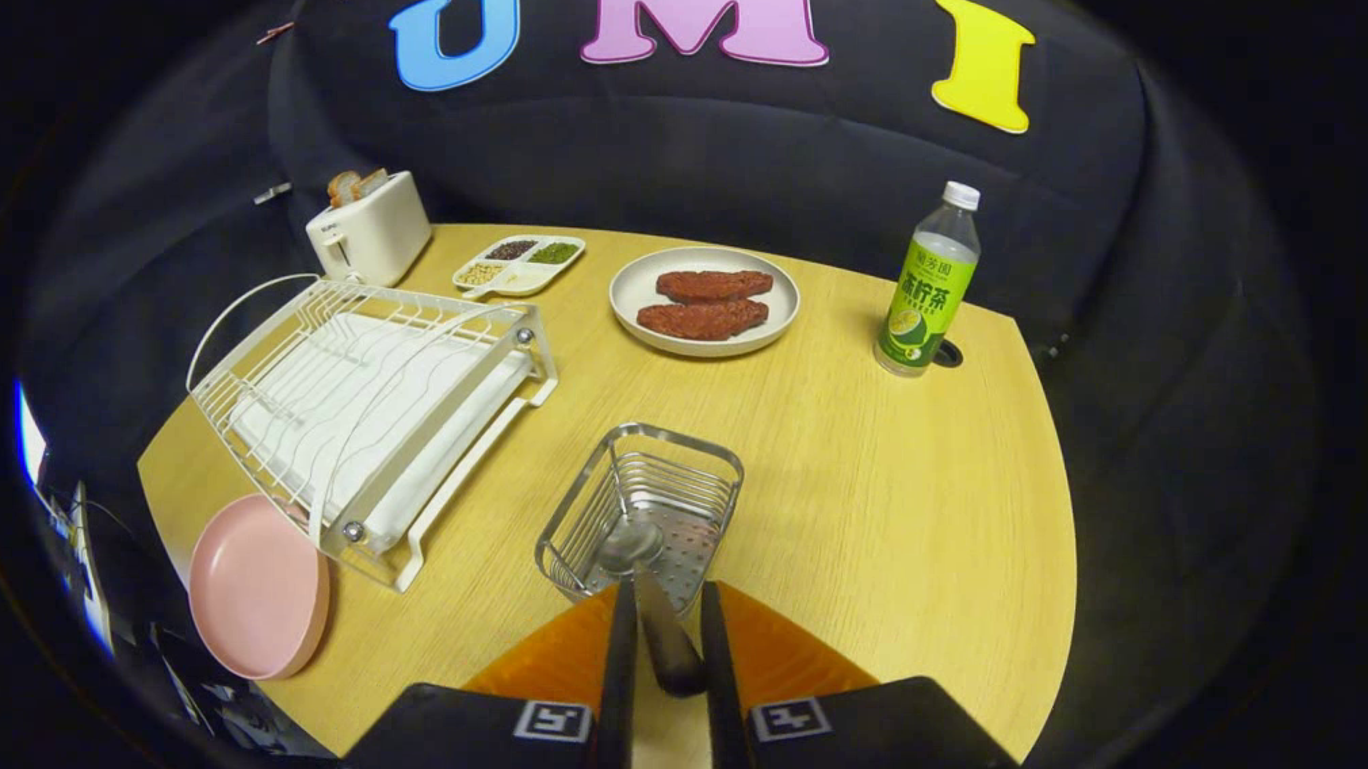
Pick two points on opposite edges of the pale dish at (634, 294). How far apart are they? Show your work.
Actual size: about 20.3 cm
Opposite edges: (611, 302), (799, 302)
Size in the image = 799 - 611 = 188 px
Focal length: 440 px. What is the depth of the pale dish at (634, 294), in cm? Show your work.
Distance = focal length * actual size / size in the image = 440 * 20.3 / 188 = 47.5 cm
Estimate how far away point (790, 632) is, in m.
0.104
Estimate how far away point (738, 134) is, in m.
0.502
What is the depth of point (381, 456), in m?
0.313
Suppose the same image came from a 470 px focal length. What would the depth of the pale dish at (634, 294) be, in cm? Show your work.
Distance = focal length * actual size / size in the image = 470 * 20.3 / 188 = 50.8 cm
